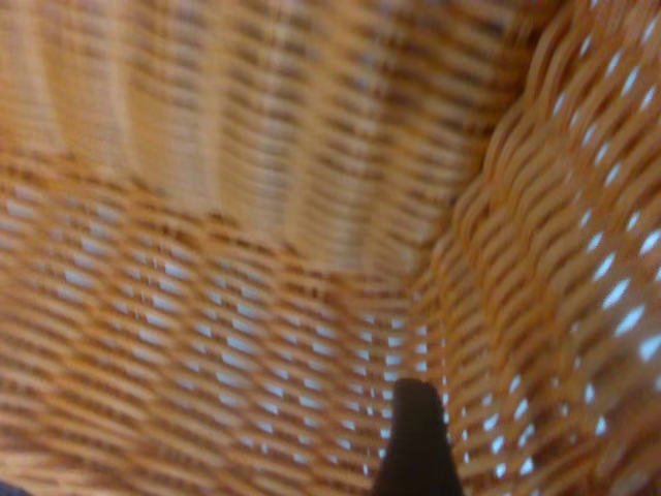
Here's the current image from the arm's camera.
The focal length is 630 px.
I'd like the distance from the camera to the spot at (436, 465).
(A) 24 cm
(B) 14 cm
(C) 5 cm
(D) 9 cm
D
